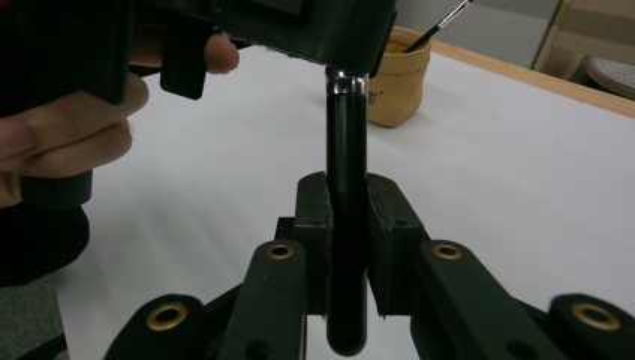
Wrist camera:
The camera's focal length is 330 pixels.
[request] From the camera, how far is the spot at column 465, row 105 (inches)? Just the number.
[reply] 14.3
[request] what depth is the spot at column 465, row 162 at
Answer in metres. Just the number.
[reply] 0.291
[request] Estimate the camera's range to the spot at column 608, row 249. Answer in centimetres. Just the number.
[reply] 21.9
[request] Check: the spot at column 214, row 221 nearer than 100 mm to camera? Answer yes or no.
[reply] No.
